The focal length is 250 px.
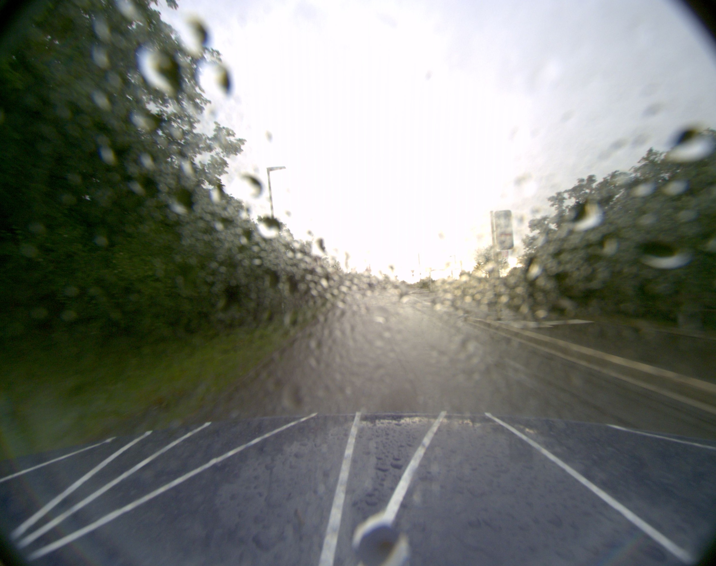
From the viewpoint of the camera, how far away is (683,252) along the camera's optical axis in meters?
6.20

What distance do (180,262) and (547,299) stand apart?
1285cm

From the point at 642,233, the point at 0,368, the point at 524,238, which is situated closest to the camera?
the point at 0,368

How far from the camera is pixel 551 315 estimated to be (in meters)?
8.80

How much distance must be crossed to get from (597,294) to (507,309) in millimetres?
3939

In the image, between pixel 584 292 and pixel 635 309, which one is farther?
pixel 584 292

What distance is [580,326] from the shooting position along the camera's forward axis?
26.3 feet

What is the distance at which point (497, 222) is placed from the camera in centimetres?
843

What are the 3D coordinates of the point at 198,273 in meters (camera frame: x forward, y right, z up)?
(6.87, -4.40, 0.34)

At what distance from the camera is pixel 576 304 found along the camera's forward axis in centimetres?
861

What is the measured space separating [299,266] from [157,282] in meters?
9.37

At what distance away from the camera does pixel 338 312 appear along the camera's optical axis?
1440cm

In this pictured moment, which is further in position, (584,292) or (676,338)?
(584,292)

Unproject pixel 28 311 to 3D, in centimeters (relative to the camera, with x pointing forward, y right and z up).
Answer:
(559, -736, -58)

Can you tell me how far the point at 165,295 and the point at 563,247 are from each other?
38.0 ft

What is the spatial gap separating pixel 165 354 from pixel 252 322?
4.77m

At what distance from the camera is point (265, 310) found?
9.44 metres

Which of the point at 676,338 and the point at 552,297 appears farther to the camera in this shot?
the point at 552,297

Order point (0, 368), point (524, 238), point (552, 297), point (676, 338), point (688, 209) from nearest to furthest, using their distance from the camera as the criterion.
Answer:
point (0, 368) → point (676, 338) → point (688, 209) → point (552, 297) → point (524, 238)

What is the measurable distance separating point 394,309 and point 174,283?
1065 centimetres

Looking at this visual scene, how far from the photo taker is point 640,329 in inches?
235

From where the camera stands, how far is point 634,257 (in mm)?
6612

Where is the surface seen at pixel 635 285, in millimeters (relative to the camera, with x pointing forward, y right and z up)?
(6447, 7088, 19)
